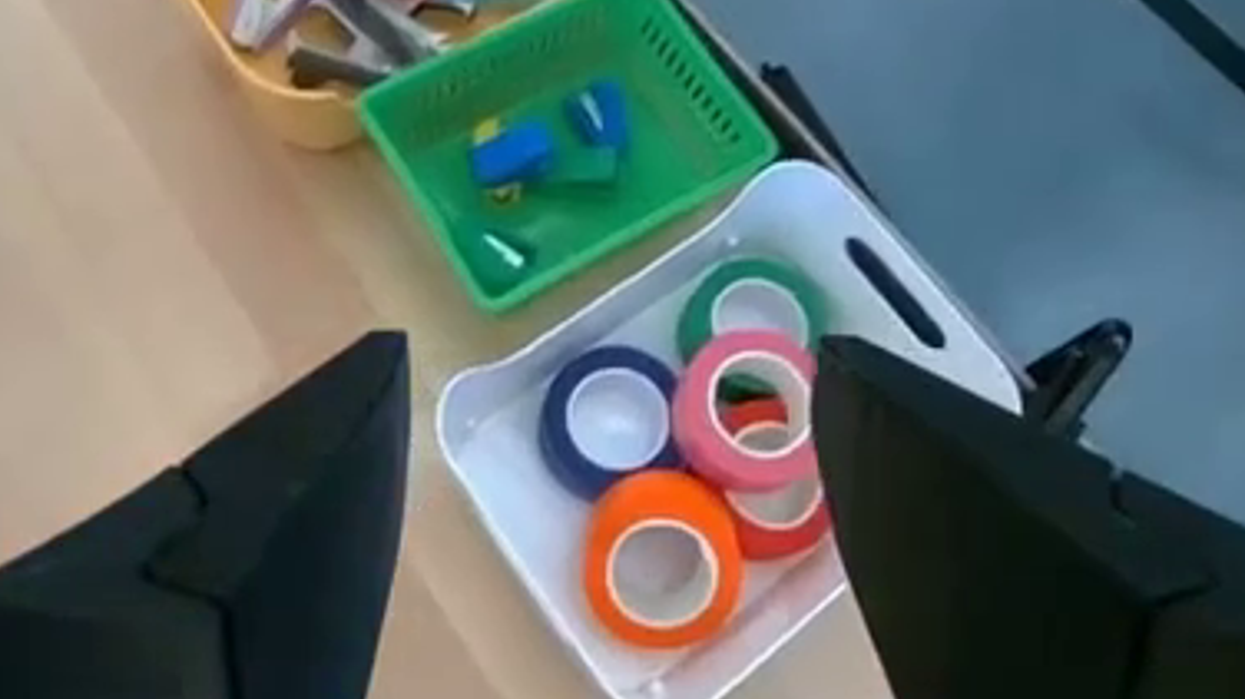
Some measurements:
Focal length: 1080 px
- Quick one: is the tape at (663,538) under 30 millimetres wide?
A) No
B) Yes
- A) No
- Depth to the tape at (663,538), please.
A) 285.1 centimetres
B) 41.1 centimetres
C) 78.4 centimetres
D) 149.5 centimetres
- B) 41.1 centimetres
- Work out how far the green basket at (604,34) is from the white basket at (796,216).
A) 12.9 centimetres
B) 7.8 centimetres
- A) 12.9 centimetres
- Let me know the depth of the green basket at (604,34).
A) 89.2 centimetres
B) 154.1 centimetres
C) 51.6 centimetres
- C) 51.6 centimetres
